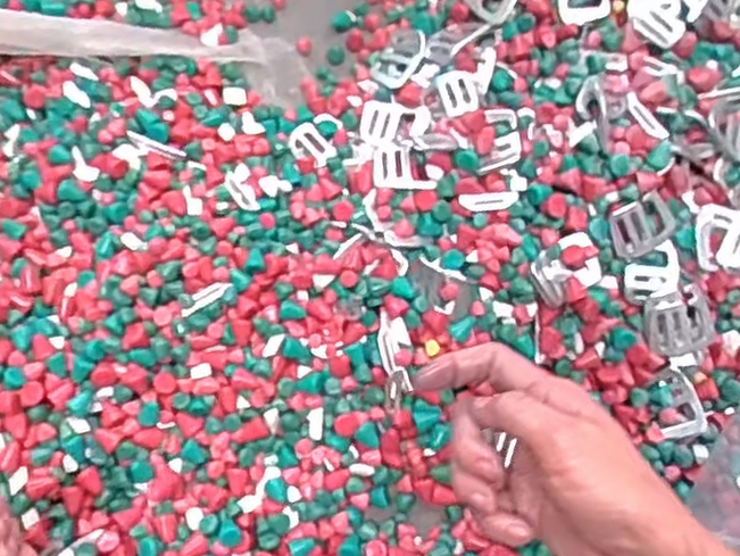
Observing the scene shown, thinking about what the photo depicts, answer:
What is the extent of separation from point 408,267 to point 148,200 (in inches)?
7.03

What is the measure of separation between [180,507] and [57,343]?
0.416 ft

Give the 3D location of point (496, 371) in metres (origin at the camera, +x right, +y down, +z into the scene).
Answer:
(0.059, 0.043, 0.379)

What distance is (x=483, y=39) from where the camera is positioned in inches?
22.18

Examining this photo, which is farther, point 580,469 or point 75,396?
point 75,396

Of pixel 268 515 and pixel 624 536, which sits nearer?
pixel 624 536

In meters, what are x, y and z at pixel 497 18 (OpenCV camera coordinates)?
(0.087, -0.177, 0.556)

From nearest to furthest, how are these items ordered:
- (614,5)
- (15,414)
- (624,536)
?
(624,536), (15,414), (614,5)

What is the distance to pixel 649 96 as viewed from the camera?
0.512 meters

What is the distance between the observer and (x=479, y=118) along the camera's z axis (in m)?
0.531

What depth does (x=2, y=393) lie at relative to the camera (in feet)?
1.608

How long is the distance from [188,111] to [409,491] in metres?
0.294

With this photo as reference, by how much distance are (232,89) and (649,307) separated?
0.321 meters

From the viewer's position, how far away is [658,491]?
33.2 cm

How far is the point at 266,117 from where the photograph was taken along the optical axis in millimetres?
575

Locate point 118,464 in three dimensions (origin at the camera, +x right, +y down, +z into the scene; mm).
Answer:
(-153, 114, 499)

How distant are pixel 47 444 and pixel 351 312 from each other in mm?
200

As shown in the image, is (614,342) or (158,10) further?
(158,10)

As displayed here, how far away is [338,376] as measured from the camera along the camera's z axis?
0.510 m

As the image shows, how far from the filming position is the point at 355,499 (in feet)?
1.648

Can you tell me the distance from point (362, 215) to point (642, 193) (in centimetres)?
17.7

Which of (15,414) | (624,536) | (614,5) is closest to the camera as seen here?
(624,536)

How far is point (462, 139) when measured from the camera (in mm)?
533
